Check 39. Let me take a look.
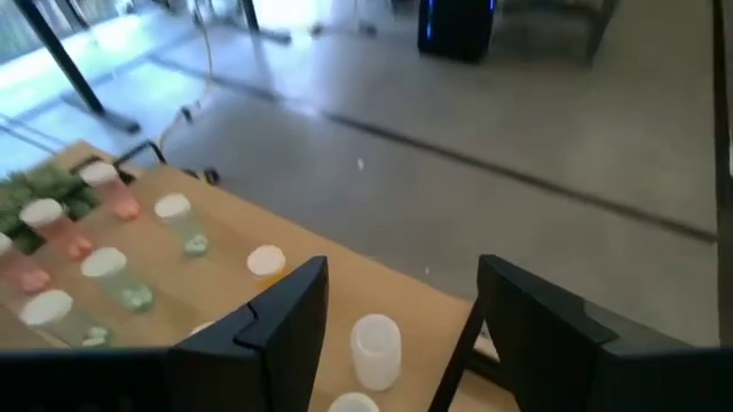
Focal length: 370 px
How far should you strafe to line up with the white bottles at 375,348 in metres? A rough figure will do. Left: 0.01 meters
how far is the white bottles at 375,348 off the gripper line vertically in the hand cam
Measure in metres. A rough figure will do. Down: 0.11 meters
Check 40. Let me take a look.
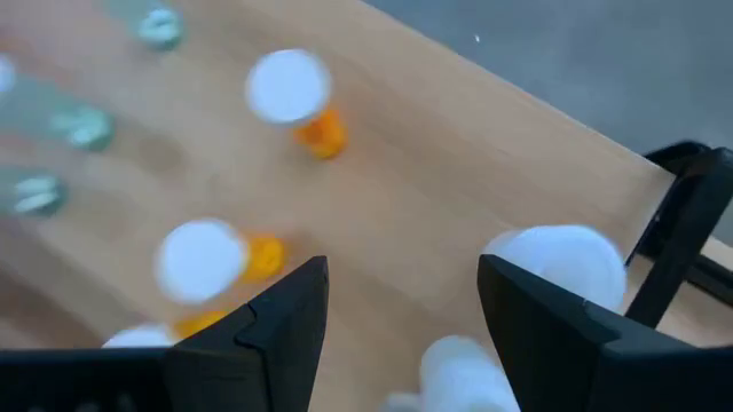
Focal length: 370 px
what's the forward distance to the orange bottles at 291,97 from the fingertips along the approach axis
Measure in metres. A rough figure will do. 0.03 meters
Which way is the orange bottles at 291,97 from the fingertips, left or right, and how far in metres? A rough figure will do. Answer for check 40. Left: 0.04 meters
